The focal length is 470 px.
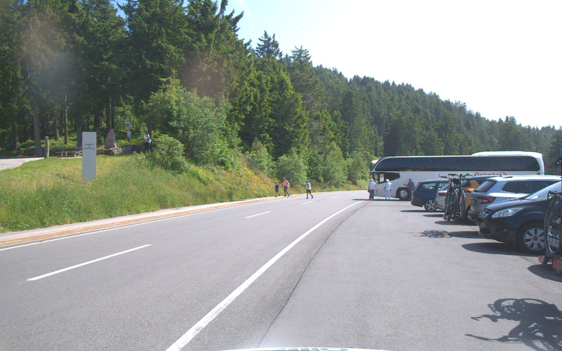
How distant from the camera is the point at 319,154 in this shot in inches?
2977

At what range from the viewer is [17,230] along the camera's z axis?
15.3 m

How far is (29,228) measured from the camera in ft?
52.1

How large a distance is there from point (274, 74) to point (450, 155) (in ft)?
134

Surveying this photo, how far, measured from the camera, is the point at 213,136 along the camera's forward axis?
120ft

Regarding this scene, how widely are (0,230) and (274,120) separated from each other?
1978 inches

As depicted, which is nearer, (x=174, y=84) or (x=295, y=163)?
(x=174, y=84)

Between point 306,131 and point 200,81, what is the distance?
88.7 feet

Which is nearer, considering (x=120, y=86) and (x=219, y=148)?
(x=219, y=148)

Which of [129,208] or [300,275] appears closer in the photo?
[300,275]

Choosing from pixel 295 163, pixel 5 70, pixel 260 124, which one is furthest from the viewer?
pixel 260 124

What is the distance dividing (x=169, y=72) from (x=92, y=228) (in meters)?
31.1

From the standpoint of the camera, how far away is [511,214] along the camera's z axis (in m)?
9.82

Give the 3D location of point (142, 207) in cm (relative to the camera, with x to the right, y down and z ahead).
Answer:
(-717, 168, 2375)

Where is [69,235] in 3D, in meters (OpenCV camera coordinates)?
(-6.52, 1.80, 14.23)

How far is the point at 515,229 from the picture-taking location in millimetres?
9692

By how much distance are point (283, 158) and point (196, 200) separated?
29.6 meters

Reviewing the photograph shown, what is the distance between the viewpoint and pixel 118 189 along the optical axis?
23344 mm

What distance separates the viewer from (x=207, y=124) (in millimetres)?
39436

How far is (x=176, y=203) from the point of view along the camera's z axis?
90.3ft

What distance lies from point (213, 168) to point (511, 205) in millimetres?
31733

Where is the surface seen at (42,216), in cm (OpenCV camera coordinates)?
(-862, 150, 1674)

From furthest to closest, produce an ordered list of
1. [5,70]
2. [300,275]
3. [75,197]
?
1. [5,70]
2. [75,197]
3. [300,275]
